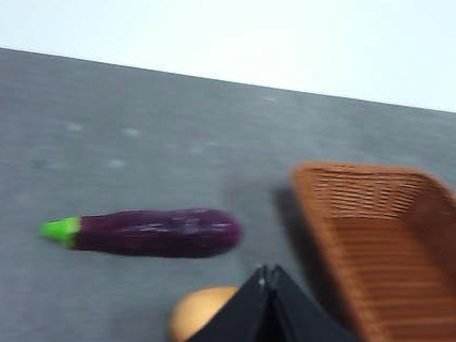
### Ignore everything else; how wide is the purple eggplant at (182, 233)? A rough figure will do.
4 cm.

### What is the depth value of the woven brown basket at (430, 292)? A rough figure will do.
49 cm.

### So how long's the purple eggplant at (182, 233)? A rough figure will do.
17 cm.

